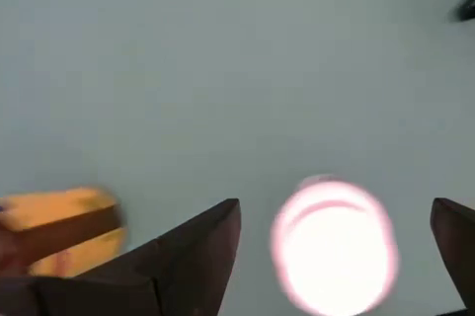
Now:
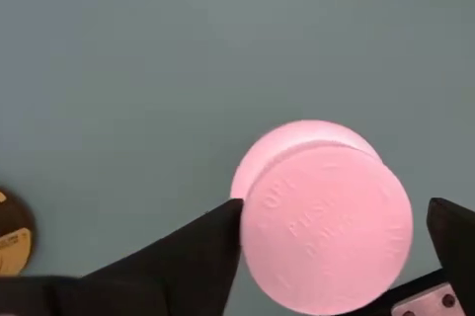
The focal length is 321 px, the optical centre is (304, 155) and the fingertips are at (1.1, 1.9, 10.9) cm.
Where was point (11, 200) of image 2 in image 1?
[117, 205]
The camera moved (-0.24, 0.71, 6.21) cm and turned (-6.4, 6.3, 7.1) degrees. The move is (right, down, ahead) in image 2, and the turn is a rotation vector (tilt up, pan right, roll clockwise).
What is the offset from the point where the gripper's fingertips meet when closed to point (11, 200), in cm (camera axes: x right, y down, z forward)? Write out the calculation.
Same point in image 1: (117, 205)
Lens distortion: small
Corrected for the turn = (117, 205) rotated by (6.4, -6.3, -7.1) degrees = (76, 197)
Parallax in x = 76 - 11 = 65 px
Pixels from centre = 76 - 304 = -228 px
Depth = (focal length * move right - pixels from centre * move ahead) / parallax = (321 * (-0.24) - (-228) * 6.21) / 65 = (-77.04 - (-1415.88)) / 65 = 1338.84 / 65 = 20.6 cm
Right of the camera ~ -19.1 cm
Down from the camera ~ 2.9 cm
Offset = (right, down, depth) - fingertips = (-19.1, 2.9, 20.6) - (1.1, 1.9, 10.9) = (-20.2, 1.0, 9.7) cm
Would the fingertips close on that exact spot? no
